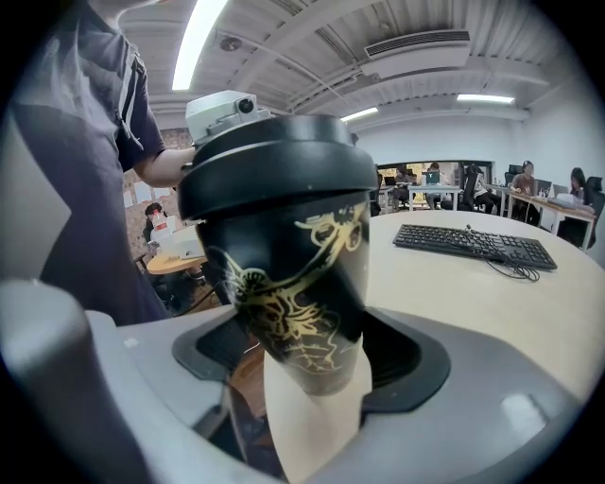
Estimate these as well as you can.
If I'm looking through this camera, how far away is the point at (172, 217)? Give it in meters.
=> 1.52 m
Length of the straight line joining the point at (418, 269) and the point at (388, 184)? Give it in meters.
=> 3.70 m
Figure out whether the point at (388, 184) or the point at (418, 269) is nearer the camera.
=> the point at (418, 269)
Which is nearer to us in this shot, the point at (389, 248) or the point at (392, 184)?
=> the point at (389, 248)
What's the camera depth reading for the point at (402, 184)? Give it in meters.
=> 3.05 m
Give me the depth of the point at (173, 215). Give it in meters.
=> 1.65 m
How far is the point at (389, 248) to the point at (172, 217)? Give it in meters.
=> 2.37 m
